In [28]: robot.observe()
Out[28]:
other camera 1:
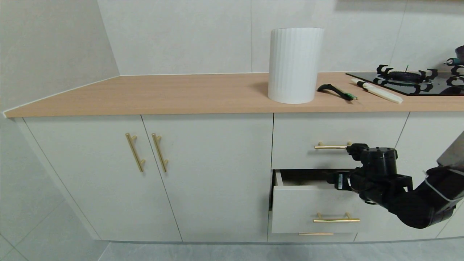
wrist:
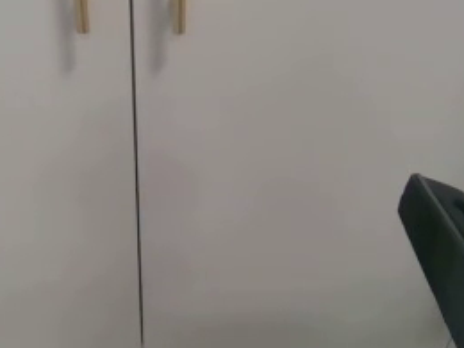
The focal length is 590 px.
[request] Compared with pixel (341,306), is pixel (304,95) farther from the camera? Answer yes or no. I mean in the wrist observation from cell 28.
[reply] No.
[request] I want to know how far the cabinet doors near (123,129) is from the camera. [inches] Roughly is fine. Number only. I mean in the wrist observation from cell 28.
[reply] 23
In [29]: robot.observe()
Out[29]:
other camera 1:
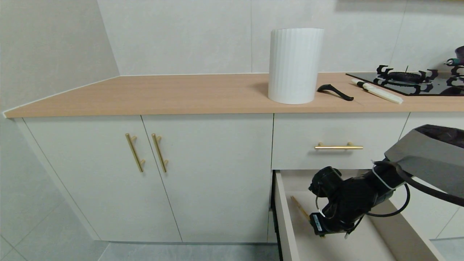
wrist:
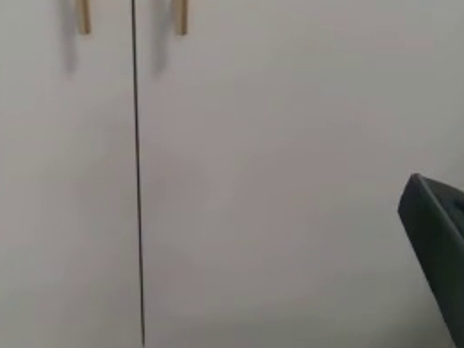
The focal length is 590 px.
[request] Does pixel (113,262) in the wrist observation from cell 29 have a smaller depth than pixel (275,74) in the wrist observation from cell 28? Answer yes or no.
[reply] No.
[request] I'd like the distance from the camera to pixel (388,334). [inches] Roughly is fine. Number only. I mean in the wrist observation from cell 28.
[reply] 31
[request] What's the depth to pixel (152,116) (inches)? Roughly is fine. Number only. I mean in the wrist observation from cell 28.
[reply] 23
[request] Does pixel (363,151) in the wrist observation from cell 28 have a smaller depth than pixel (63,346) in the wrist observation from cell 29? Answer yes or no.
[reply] Yes.
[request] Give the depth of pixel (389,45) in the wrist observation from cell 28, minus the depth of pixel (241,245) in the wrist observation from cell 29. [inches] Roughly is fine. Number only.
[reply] -4
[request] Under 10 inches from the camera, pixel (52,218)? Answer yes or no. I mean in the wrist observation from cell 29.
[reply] No.
